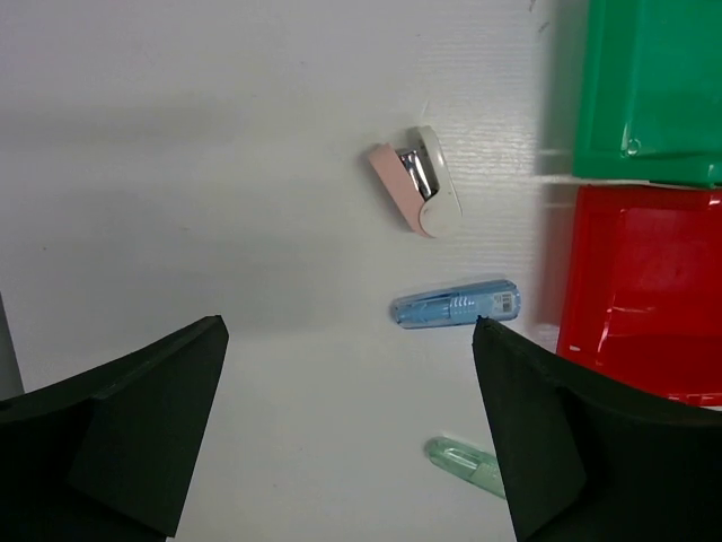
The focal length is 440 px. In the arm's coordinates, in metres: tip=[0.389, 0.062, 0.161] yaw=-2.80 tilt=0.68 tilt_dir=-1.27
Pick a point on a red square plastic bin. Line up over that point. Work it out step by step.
Red square plastic bin: pixel (643, 315)
Spot straight below the gripper: (346, 256)
Offset right in the image ≈ 0.211 m
Offset up in the image ≈ -0.046 m
Image right, in the arm's axes = (cos(yaw), sin(yaw)) = (cos(-2.80), sin(-2.80)) = (-0.942, -0.335)
Image up, in the arm's axes = (-sin(yaw), cos(yaw)) = (0.335, -0.942)
Move = offset right × image right + offset up × image up = 0.211 × (-0.942, -0.335) + (-0.046) × (0.335, -0.942) = (-0.214, -0.027) m
Target = tip + move = (0.389, 0.062) + (-0.214, -0.027) = (0.175, 0.035) m
Distance to move = √((-0.214)² + (-0.027)²) = 0.216 m
Lined up before the move (within 0.02 m)? 0.216 ≥ 0.02, so no
